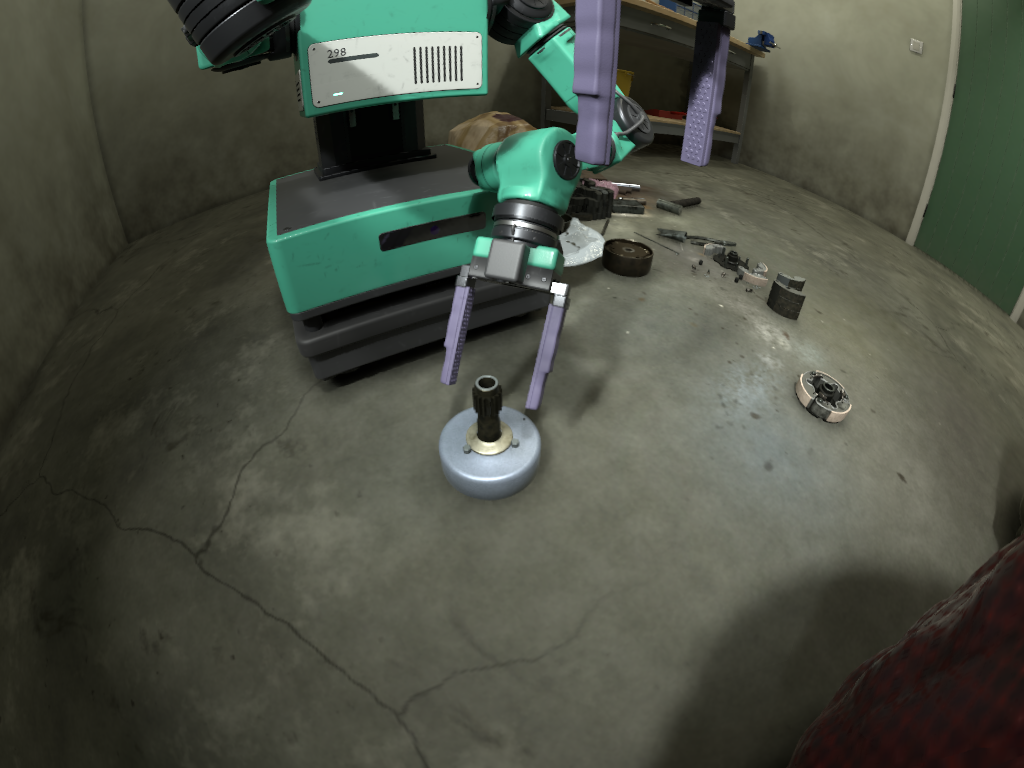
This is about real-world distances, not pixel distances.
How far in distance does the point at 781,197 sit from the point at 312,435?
232.2 centimetres

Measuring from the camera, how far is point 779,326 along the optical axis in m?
0.698

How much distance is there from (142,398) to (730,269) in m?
1.297

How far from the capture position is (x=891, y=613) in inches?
10.67

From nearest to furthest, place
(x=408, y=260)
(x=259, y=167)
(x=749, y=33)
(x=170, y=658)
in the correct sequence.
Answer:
(x=170, y=658) → (x=408, y=260) → (x=259, y=167) → (x=749, y=33)

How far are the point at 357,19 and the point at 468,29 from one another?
14.7 cm

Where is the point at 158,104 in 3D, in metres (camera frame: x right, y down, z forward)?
(-1.620, -1.281, 1.044)

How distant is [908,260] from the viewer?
4.126 feet

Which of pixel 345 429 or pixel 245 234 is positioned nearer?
pixel 345 429

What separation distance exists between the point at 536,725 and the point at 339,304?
0.488 meters

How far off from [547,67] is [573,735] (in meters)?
0.793

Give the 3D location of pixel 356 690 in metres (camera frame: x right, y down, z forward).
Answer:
(-0.134, 0.265, 0.266)

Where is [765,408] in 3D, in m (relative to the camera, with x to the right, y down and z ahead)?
(0.376, 0.036, 0.526)

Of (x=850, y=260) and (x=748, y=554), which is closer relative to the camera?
(x=748, y=554)

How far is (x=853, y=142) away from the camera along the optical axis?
1599mm

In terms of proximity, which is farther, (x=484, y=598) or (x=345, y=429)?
(x=345, y=429)

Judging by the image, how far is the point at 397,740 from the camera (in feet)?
0.773

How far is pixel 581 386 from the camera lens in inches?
22.03

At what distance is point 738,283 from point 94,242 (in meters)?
2.302

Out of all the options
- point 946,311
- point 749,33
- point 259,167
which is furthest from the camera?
point 749,33

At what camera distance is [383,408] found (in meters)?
0.524

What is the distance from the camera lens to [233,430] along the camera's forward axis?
484mm

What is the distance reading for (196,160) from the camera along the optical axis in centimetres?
132.9
